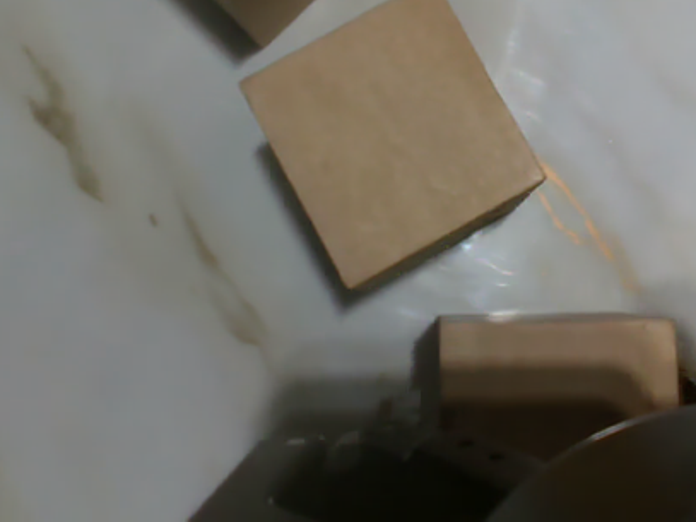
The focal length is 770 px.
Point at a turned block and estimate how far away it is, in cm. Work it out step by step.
Position in the image: (549, 379)
Edges: (440, 390), (677, 385)
Apparent size = √((677 − 440)² + (390 − 385)²) = 237 px
Physical size ≈ 5.8 cm
Distance from the camera = focal length × physical size ÷ apparent size = 770 × 5.8 ÷ 237 = 18.8 cm
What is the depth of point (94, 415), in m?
0.246
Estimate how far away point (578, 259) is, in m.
0.252
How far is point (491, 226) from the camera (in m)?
0.253
